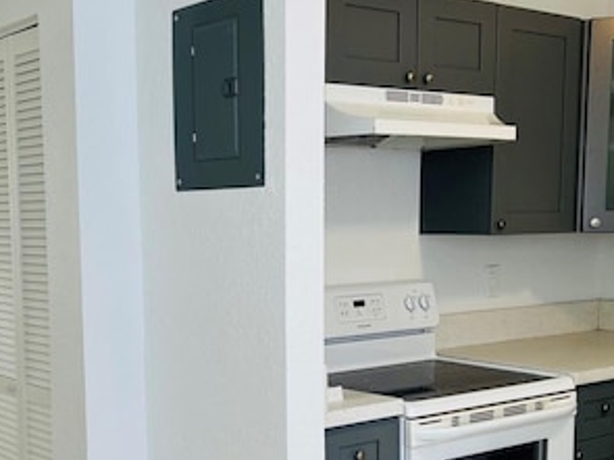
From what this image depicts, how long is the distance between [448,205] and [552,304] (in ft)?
2.77

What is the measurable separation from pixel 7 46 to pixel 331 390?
1488mm

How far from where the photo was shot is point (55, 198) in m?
2.70

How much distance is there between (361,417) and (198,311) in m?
0.52

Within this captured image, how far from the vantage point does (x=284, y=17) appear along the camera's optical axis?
2.30 meters

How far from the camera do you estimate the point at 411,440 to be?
260 cm

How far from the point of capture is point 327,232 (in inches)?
131

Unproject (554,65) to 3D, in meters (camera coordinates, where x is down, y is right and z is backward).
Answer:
(-0.58, 0.87, -3.60)

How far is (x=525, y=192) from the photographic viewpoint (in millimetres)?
3557

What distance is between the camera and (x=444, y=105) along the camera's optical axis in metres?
3.08

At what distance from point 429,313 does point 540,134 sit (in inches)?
29.7

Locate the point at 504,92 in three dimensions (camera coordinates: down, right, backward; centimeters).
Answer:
(-46, 67, -344)

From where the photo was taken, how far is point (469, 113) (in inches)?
124

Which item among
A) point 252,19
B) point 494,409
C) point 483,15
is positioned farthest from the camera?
point 483,15

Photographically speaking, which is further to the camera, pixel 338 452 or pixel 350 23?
pixel 350 23

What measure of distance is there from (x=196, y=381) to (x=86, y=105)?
0.82m

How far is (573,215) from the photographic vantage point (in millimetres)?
3705

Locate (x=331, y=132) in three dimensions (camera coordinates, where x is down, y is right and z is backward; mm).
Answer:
(-274, 66, -2768)

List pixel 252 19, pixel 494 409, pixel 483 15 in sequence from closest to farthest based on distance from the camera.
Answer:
pixel 252 19, pixel 494 409, pixel 483 15

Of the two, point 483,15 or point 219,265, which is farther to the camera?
point 483,15

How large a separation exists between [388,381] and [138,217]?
36.6 inches

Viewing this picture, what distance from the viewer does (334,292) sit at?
125 inches

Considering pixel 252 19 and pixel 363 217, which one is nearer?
pixel 252 19
